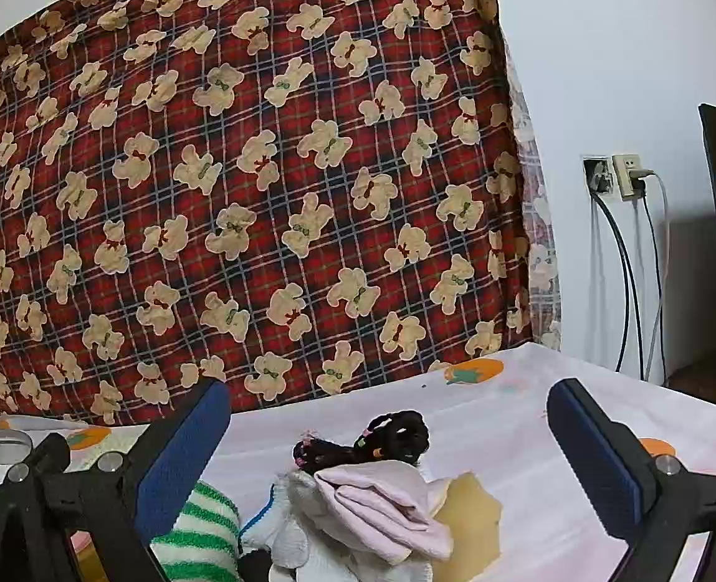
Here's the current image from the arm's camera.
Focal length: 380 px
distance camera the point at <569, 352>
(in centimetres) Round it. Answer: 62
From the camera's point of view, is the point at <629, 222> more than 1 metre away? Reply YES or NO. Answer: NO.
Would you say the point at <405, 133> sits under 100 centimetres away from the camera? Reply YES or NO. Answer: YES.
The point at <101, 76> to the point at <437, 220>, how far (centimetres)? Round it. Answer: 59
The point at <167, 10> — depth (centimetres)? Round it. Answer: 45
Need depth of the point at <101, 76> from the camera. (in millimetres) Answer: 437
